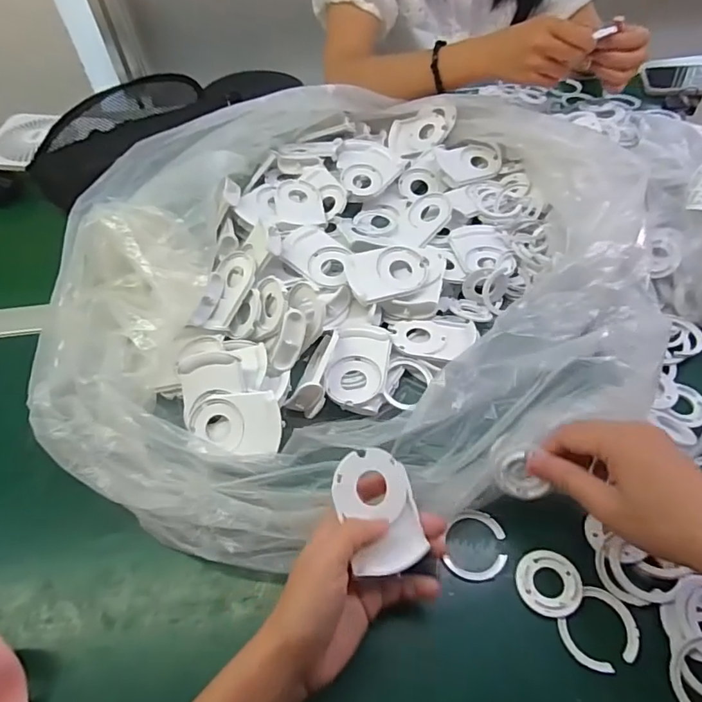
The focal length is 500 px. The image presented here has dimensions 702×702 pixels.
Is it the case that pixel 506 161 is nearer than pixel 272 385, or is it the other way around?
pixel 272 385

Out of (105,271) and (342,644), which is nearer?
(342,644)

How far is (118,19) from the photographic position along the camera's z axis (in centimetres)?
73.8

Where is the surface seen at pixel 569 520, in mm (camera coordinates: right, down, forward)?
(179, 139, 405)

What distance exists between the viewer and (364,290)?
0.49m

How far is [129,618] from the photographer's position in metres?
0.36

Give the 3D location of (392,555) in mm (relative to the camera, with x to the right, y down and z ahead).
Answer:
(27, 134, 326)

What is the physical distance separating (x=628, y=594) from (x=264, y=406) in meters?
0.31

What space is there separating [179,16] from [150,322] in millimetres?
1387

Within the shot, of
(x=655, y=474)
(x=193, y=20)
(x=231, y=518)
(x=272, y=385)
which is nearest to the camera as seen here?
(x=655, y=474)

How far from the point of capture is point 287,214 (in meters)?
0.60

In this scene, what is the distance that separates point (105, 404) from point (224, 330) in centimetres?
13.5

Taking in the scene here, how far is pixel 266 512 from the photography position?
1.233 ft

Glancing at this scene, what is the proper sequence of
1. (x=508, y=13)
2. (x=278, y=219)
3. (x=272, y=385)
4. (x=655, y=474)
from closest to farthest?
(x=655, y=474), (x=272, y=385), (x=278, y=219), (x=508, y=13)

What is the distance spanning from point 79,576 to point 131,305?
224 millimetres

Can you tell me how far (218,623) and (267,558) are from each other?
0.06 meters

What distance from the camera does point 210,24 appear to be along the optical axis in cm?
142.2

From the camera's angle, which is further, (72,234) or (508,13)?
(508,13)

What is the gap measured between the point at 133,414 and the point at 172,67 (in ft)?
4.89

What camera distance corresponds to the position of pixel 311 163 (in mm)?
642

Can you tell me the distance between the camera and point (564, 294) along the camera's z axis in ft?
1.49

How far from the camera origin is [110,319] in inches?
17.37

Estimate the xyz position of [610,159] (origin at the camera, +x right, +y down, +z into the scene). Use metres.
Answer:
(0.279, -0.206, 0.533)
